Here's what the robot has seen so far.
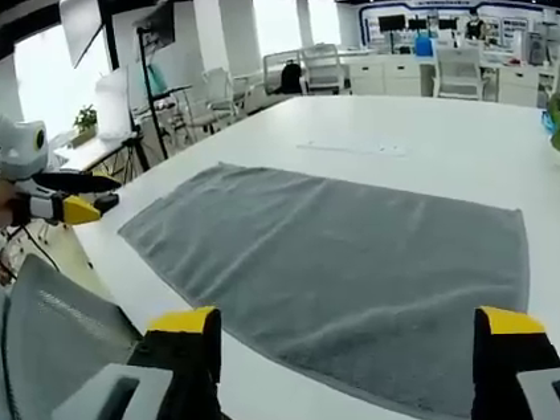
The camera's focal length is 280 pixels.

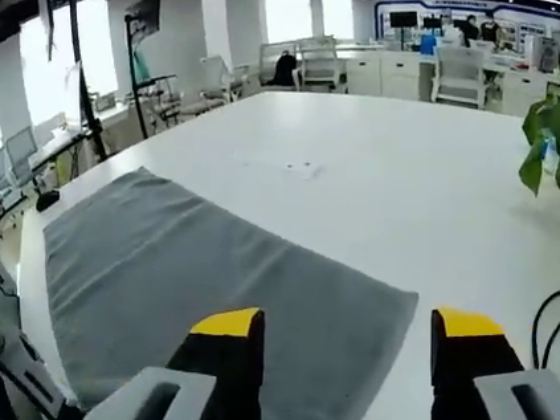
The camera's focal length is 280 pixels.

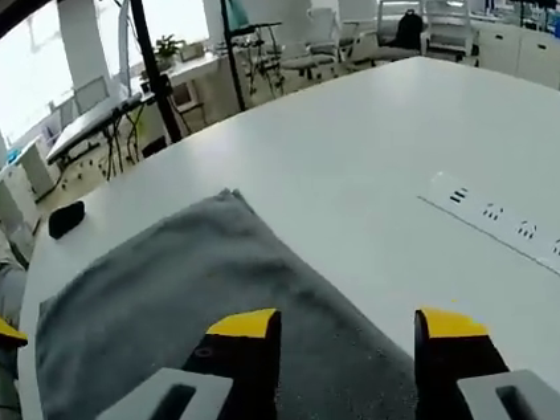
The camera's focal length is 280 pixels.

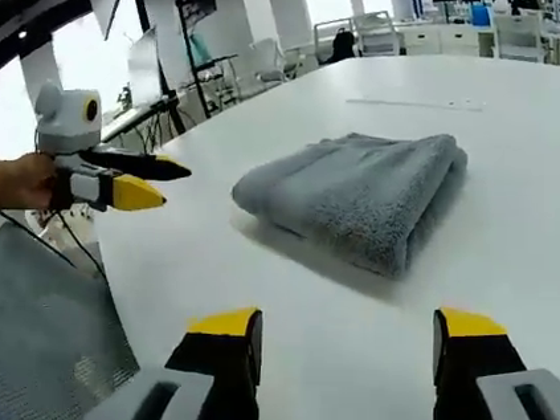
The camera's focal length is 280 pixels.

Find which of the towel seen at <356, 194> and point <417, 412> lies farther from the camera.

the towel seen at <356, 194>

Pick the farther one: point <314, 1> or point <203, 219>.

point <314, 1>

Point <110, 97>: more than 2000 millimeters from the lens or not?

yes

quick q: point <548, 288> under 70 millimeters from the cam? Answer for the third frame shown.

no

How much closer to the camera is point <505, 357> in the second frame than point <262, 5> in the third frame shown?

3590 millimeters

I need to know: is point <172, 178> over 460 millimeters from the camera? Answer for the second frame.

yes

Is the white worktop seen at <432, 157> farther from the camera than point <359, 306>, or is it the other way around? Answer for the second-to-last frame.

the white worktop seen at <432, 157>

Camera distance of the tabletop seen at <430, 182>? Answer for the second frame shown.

405 millimeters

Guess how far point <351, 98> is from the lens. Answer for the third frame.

520 millimeters

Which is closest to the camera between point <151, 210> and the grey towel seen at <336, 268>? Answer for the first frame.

the grey towel seen at <336, 268>

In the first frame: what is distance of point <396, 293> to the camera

285 millimeters

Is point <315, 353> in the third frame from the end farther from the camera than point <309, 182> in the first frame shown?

no

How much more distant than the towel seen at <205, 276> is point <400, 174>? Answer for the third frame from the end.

116 millimeters

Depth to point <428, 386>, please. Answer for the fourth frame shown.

123 millimeters

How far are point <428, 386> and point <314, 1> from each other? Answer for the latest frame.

6111 millimeters

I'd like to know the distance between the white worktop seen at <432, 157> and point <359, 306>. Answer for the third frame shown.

224 millimeters

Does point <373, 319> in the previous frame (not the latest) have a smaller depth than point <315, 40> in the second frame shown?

yes

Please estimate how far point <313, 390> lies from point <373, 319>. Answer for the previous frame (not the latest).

68 millimeters

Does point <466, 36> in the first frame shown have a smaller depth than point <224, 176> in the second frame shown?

no

